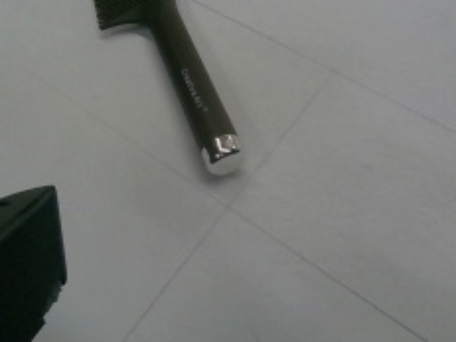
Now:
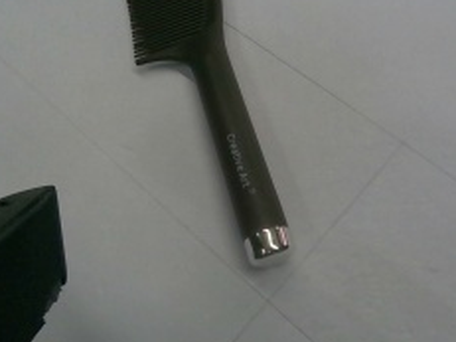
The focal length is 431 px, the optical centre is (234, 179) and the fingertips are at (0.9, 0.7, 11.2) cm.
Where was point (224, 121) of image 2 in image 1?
[178, 61]
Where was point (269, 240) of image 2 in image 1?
[220, 145]
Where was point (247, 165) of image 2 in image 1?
[200, 91]
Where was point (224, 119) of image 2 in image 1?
[177, 60]
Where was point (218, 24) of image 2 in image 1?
out of view
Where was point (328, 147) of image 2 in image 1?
[271, 80]
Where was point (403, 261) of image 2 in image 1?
[341, 162]
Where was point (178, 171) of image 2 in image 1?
[142, 112]
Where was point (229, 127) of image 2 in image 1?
[183, 65]
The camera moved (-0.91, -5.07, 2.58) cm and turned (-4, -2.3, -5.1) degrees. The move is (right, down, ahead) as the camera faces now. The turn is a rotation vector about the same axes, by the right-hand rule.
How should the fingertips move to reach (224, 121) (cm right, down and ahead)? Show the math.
In image 1: (178, 61)
Lens distortion: small
With the camera's turn undone = (178, 61) rotated by (4, 2.3, 5.1) degrees = (207, 25)
Disparity in y = 25 - 121 = -96 px
Pixels from centre = 25 - 179 = -154 px
Depth = (focal length * move down - pixels from centre * move ahead) / disparity = (431 * (-5.07) - (-154) * 2.58) / (-96) = (-2185.17 - (-397.32)) / (-96) = -1787.85 / (-96) = 18.6 cm
Right of the camera = (x - centre x) * depth / focal length = (224 - 234) * 18.6 / 431 = -0.4 cm
Down from the camera = (y - centre y) * depth / focal length = (121 - 179) * 18.6 / 431 = -2.5 cm
Offset = (right, down, depth) - fingertips = (-0.4, -2.5, 18.6) - (0.9, 0.7, 11.2) = (-1.3, -3.2, 7.4) cm
Between the fingers? no
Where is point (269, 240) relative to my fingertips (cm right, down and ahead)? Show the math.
In image 1: (220, 145)
Lens distortion: small
With the camera's turn undone = (220, 145) rotated by (4, 2.3, 5.1) degrees = (242, 114)
Disparity in y = 114 - 240 = -126 px
Pixels from centre = 114 - 179 = -65 px
Depth = (focal length * move down - pixels from centre * move ahead) / disparity = (431 * (-5.07) - (-65) * 2.58) / (-126) = (-2185.17 - (-167.7)) / (-126) = -2017.47 / (-126) = 16.0 cm
Right of the camera = (x - centre x) * depth / focal length = (269 - 234) * 16.0 / 431 = 1.3 cm
Down from the camera = (y - centre y) * depth / focal length = (240 - 179) * 16.0 / 431 = 2.3 cm
Offset = (right, down, depth) - fingertips = (1.3, 2.3, 16.0) - (0.9, 0.7, 11.2) = (0.4, 1.6, 4.8) cm
Between the fingers? no
